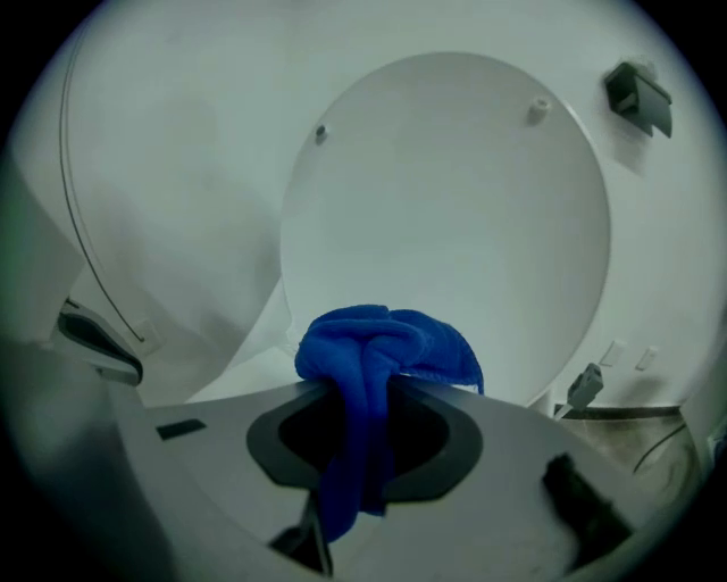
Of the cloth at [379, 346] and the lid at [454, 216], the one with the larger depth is the lid.
